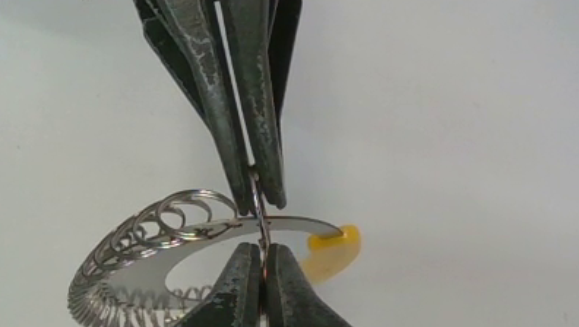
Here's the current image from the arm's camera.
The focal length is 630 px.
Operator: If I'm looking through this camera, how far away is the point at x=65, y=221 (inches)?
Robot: 15.6
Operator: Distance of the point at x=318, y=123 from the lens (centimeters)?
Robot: 53.2
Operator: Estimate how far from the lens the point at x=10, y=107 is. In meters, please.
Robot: 0.409
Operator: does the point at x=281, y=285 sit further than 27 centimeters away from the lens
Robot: no
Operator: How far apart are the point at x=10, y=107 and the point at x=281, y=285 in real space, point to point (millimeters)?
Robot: 350
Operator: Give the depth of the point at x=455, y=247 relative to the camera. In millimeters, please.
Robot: 554
